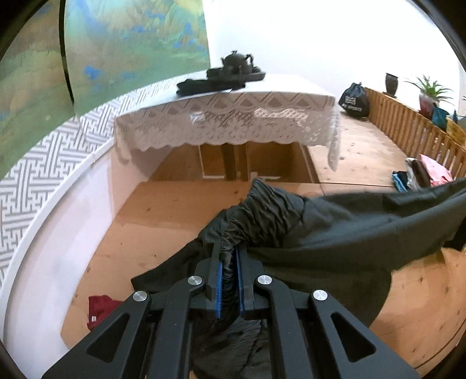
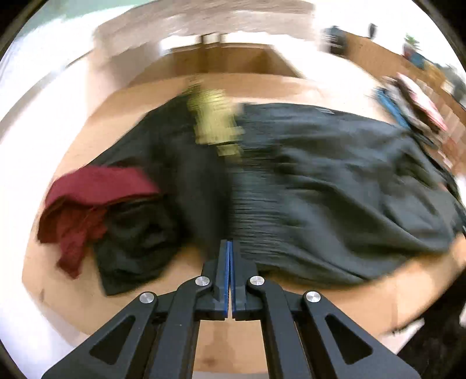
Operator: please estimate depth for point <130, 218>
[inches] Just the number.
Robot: 7.0
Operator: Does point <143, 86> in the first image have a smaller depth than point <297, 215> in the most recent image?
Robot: No
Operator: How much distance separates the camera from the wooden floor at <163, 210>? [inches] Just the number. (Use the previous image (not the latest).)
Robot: 20.7
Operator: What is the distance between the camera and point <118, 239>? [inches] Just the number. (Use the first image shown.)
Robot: 17.9
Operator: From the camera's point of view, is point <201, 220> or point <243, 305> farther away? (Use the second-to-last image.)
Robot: point <201, 220>
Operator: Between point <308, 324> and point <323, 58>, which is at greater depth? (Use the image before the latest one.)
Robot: point <323, 58>
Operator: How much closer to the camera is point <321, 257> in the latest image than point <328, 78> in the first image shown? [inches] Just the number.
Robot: 41.4
